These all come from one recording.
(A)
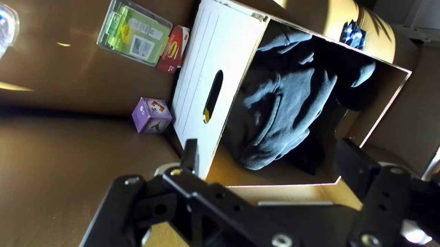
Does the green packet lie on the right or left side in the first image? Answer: left
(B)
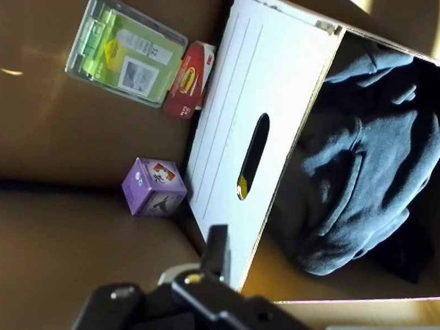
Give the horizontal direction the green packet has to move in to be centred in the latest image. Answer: right
